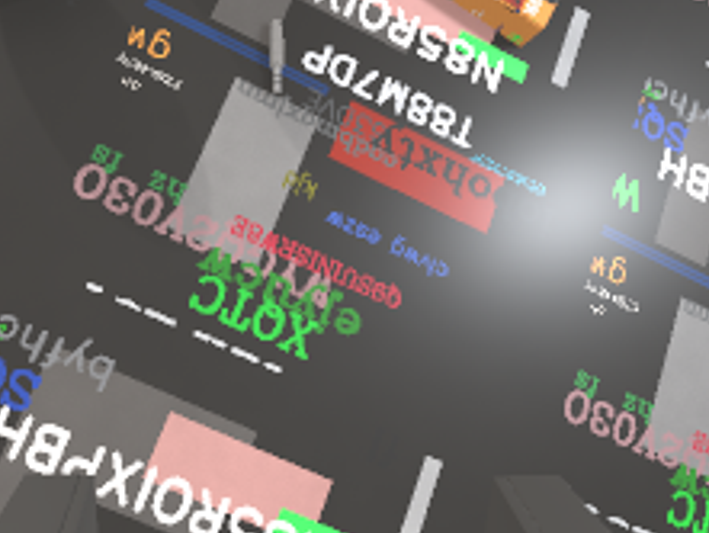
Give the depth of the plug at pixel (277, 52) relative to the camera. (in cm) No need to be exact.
about 36cm
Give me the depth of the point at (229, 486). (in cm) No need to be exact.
about 32cm
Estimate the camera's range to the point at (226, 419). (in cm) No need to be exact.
about 33cm
